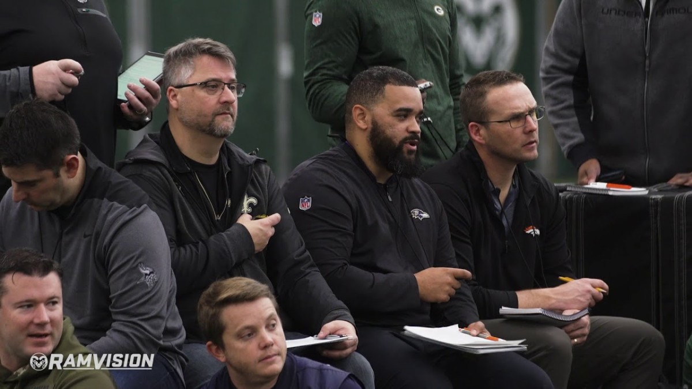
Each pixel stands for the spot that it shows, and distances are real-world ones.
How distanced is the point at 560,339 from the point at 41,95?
8.94 ft

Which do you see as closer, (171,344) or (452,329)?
(171,344)

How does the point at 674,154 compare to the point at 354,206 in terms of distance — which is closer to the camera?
the point at 354,206

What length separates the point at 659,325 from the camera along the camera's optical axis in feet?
35.4

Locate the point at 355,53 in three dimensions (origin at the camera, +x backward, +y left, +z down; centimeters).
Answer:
(-1040, -5, -67)

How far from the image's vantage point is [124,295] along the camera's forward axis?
7074mm

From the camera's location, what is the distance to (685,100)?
1112cm

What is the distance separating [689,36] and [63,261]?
4860 millimetres

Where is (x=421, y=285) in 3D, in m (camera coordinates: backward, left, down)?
(-8.99, -0.31, 0.38)

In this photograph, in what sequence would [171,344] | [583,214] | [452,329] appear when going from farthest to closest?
[583,214]
[452,329]
[171,344]

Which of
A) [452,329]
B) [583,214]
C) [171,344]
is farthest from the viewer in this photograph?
[583,214]

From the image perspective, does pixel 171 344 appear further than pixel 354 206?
No

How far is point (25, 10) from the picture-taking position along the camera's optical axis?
803 cm

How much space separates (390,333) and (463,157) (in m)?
1.64

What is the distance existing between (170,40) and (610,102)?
934 centimetres

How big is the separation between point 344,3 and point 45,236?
3.27m

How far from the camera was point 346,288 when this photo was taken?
8805 millimetres

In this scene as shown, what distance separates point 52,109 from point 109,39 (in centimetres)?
135

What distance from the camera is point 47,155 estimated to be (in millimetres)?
7062

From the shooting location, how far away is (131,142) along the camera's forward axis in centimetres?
2005

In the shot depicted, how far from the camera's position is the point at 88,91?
8336mm

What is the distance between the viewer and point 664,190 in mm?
10930

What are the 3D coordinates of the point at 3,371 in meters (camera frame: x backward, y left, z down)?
(-6.42, 1.01, 0.52)
